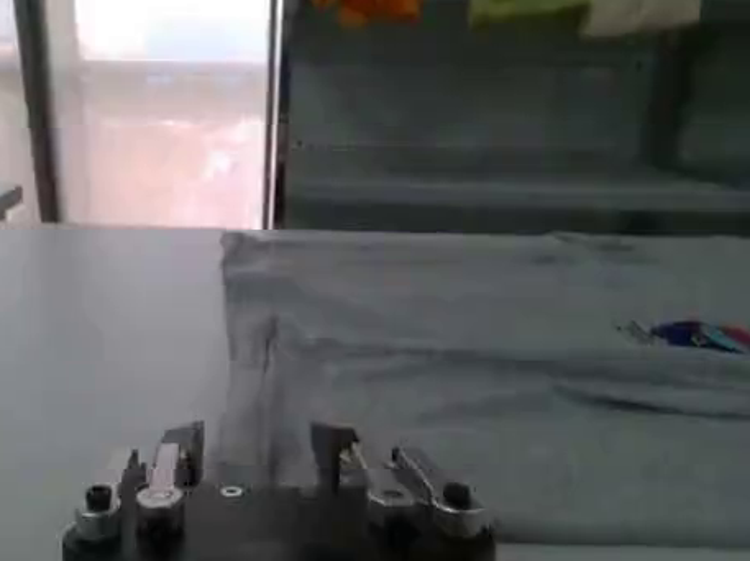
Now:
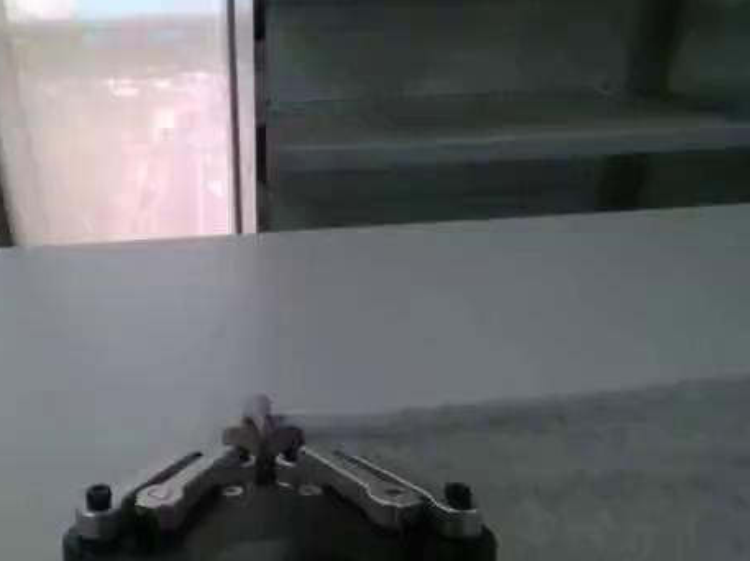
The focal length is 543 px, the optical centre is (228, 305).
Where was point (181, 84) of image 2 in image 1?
[225, 123]
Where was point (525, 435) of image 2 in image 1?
[393, 345]
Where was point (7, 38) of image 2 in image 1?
[77, 74]
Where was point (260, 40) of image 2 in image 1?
[286, 86]
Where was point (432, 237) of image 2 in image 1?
[388, 240]
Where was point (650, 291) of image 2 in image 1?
[536, 283]
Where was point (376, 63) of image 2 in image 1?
[400, 116]
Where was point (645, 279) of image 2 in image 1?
[537, 277]
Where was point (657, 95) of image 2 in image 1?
[663, 163]
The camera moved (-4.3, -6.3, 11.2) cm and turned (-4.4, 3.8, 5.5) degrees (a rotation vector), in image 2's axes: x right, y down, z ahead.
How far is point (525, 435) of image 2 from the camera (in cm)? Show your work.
Same point in image 1: (393, 345)
Lens distortion: small
Corrected for the turn = (393, 345) rotated by (4.4, -3.8, -5.5) degrees = (355, 289)
Parallax in x = 355 - 525 = -170 px
Pixels from centre = 355 - 228 = 127 px
Depth = (focal length * move right - pixels from centre * move ahead) / parallax = (543 * (-4.3) - 127 * 11.2) / (-170) = (-2334.9 - 1422.4) / (-170) = -3757.3 / (-170) = 22.1 cm
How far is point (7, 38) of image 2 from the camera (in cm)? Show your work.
Same point in image 1: (77, 74)
Lens distortion: small
Corrected for the turn = (77, 74) rotated by (4.4, -3.8, -5.5) degrees = (6, 36)
Parallax in y = 36 - 38 = -2 px, too small to triangulate
Depth: about 136.6 cm
